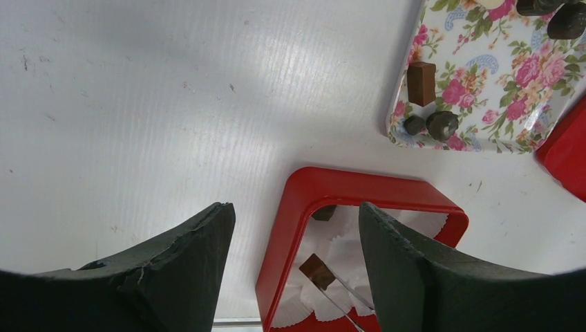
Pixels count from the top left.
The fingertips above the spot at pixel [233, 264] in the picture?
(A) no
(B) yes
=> (B) yes
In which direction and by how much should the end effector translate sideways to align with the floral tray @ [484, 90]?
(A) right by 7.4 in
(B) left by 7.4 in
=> (A) right by 7.4 in
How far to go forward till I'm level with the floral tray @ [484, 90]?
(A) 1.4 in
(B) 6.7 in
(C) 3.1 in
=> (B) 6.7 in
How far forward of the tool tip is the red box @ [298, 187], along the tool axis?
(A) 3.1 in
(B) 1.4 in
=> (A) 3.1 in
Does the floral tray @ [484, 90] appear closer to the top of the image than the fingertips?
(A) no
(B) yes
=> (B) yes
